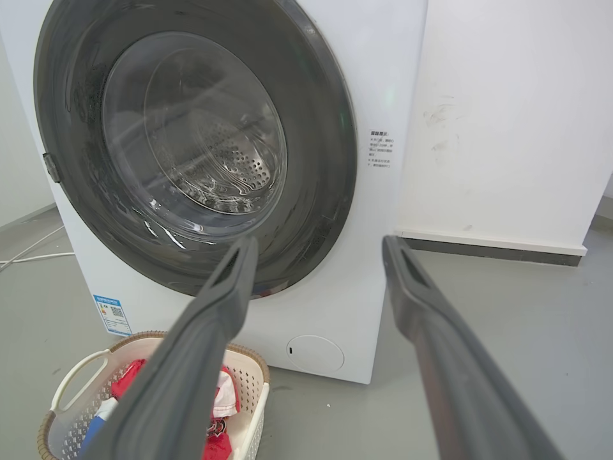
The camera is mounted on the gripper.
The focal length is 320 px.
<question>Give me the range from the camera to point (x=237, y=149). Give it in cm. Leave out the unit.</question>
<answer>48.8</answer>
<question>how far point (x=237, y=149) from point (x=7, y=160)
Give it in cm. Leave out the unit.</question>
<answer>113.6</answer>
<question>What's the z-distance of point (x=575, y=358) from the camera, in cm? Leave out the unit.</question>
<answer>71.2</answer>
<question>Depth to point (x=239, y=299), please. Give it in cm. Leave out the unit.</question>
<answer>8.9</answer>
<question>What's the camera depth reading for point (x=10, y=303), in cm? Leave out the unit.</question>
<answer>88.2</answer>
